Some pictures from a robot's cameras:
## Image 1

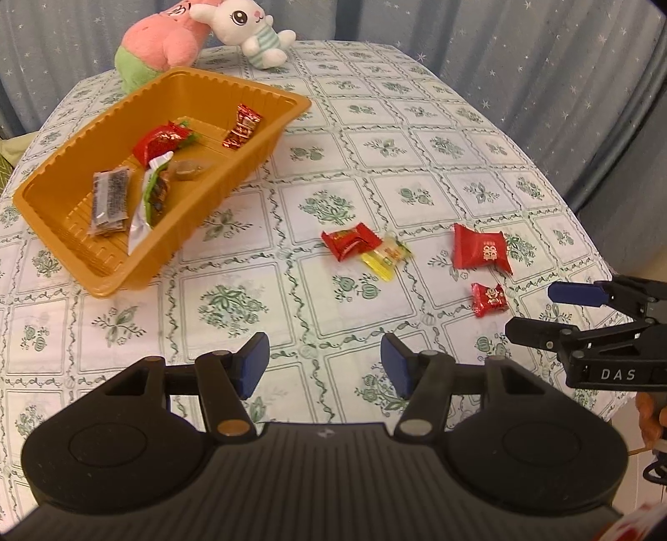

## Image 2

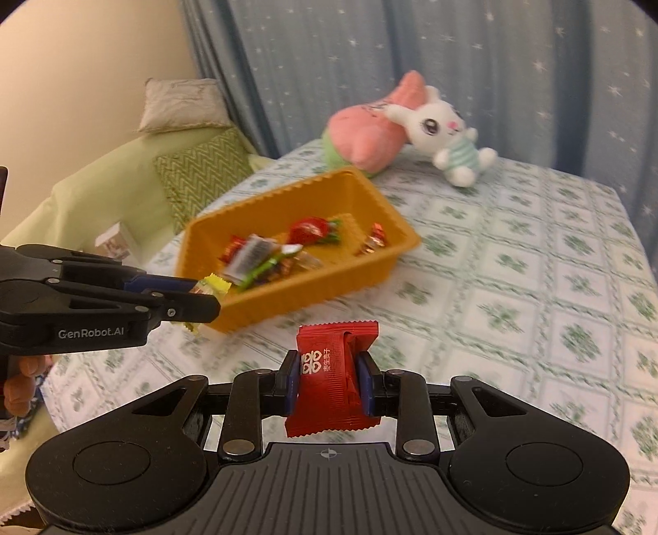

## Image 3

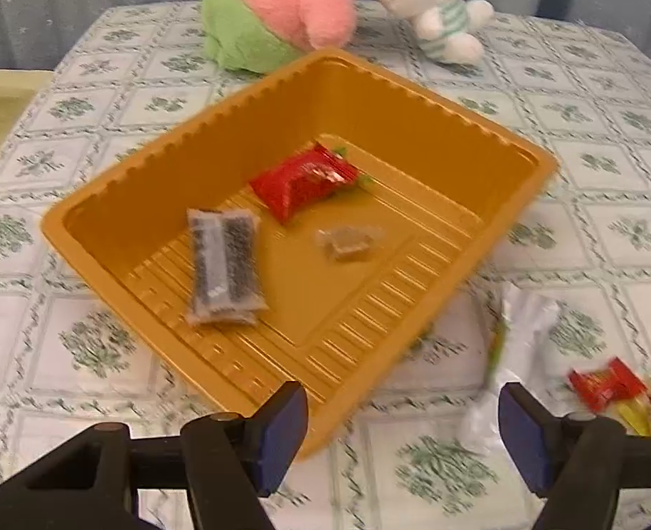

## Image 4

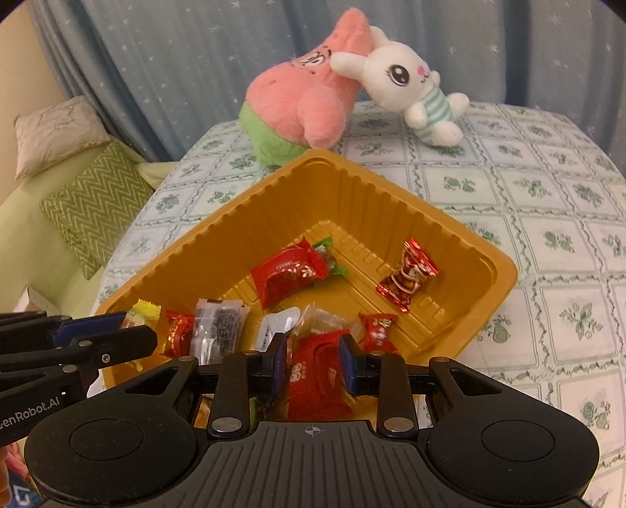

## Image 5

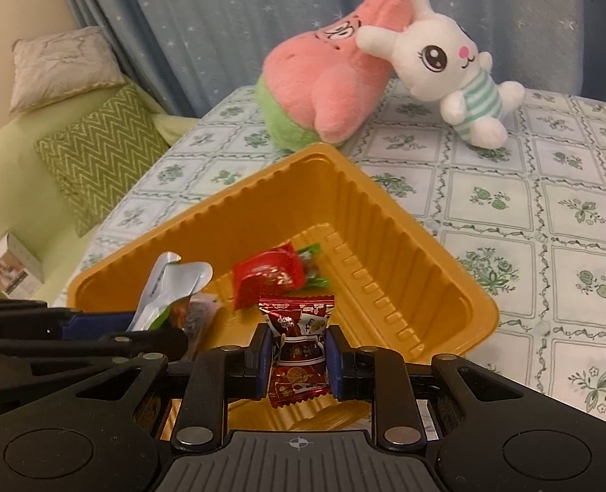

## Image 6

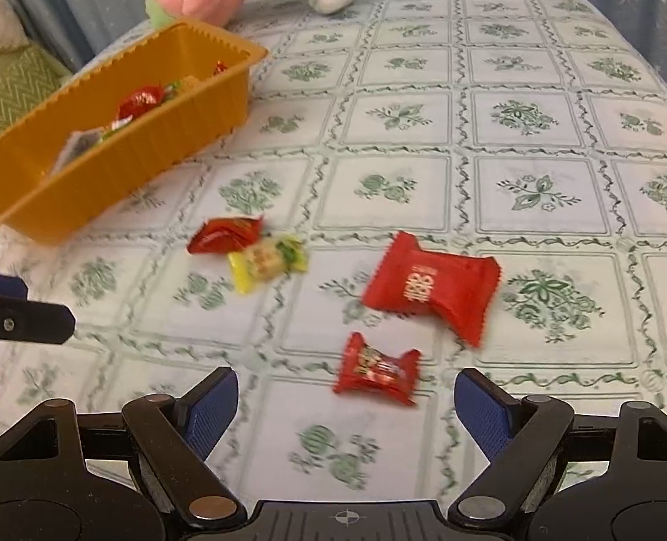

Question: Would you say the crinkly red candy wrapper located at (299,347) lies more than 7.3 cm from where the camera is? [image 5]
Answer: Yes

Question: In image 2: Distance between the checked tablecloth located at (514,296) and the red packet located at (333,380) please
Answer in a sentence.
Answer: The distance from the checked tablecloth located at (514,296) to the red packet located at (333,380) is 27.2 cm.

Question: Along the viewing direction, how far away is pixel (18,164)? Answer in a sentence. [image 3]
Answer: From the lens, pixel (18,164) is about 41.0 cm away.

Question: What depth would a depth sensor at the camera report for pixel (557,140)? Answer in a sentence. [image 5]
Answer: From the look of it, pixel (557,140) is 33.9 cm from the camera.

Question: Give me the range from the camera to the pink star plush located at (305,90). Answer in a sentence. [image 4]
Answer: In camera coordinates, the pink star plush located at (305,90) has a depth of 29.1 cm.

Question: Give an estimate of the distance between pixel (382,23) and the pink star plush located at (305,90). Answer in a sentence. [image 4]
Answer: In the real scene, pixel (382,23) and the pink star plush located at (305,90) are separated by 37.6 cm, point to point.

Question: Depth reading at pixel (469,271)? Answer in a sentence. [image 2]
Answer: The estimated depth of pixel (469,271) from the camera is 33.8 cm.

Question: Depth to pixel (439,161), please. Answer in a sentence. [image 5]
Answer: Pixel (439,161) has a depth from the camera of 35.8 cm.

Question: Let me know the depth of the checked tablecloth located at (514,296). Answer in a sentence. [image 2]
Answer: The checked tablecloth located at (514,296) has a depth from the camera of 29.9 cm.

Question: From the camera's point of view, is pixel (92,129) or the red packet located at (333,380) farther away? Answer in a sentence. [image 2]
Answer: Comparing the red packet located at (333,380) with pixel (92,129), the object at greater depth is pixel (92,129).

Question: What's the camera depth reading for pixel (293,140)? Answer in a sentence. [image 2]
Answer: The distance from the camera to pixel (293,140) is 126.7 cm.

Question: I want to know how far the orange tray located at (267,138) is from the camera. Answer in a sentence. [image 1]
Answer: The depth of the orange tray located at (267,138) is 25.3 cm.

